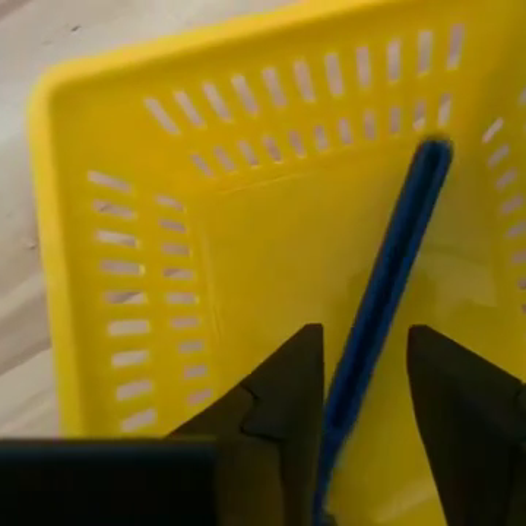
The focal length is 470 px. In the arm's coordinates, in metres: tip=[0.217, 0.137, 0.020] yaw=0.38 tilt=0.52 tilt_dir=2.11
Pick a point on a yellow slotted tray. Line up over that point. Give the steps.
Yellow slotted tray: pixel (132, 292)
Going straight down, the gripper lands at: (369, 349)
Gap right in the image: about -0.058 m
Gap up in the image: about 0.014 m
Image right, in the arm's axes = (cos(yaw), sin(yaw)) = (cos(0.38), sin(0.38)) = (0.929, 0.371)
Image up, in the arm's axes = (-sin(yaw), cos(yaw)) = (-0.371, 0.929)
Move = gap right * image right + gap up * image up = -0.058 * (0.929, 0.371) + 0.014 * (-0.371, 0.929) = (-0.059, -0.009) m
Target = tip + move = (0.217, 0.137) + (-0.059, -0.009) = (0.158, 0.128) m
Distance to move = sqrt((-0.059)^2 + (-0.009)^2) = 0.060 m
Lined up before moving (within 0.02 m)? 0.060 >= 0.02, so no
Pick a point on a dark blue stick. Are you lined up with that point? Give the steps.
Dark blue stick: pixel (383, 292)
Going straight down, the gripper lands at: (369, 349)
Gap right in the image: about 0.004 m
Gap up in the image: about 0.016 m
Image right, in the arm's axes = (cos(yaw), sin(yaw)) = (cos(0.38), sin(0.38)) = (0.929, 0.371)
Image up, in the arm's axes = (-sin(yaw), cos(yaw)) = (-0.371, 0.929)
Move = gap right * image right + gap up * image up = 0.004 * (0.929, 0.371) + 0.016 * (-0.371, 0.929) = (-0.002, 0.016) m
Target = tip + move = (0.217, 0.137) + (-0.002, 0.016) = (0.215, 0.153) m
Distance to move = sqrt((-0.002)^2 + 0.016^2) = 0.016 m
Lined up (within 0.02 m)? 0.016 < 0.02, so yes
